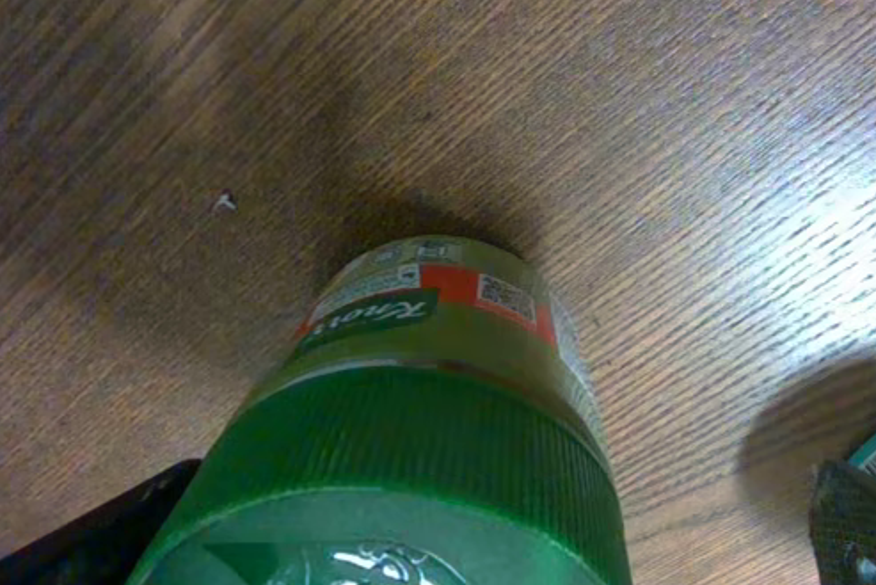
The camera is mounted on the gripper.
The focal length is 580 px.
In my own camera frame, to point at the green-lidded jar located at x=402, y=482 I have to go up.
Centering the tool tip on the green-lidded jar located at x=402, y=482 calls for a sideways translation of 0.012 m to the left.
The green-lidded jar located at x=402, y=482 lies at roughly 0.061 m from the camera.
